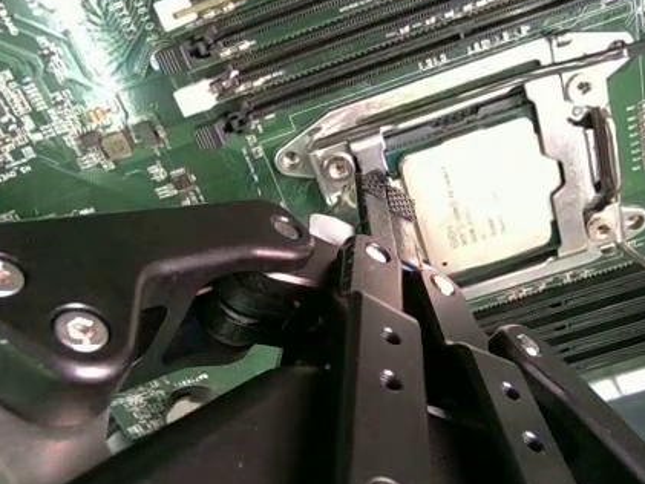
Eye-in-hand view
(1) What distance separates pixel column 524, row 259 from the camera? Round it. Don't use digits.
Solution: eight inches
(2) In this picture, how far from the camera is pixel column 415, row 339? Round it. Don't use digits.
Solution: four inches
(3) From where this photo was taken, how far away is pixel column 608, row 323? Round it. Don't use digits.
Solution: eight inches
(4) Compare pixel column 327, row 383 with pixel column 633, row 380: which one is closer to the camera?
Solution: pixel column 327, row 383
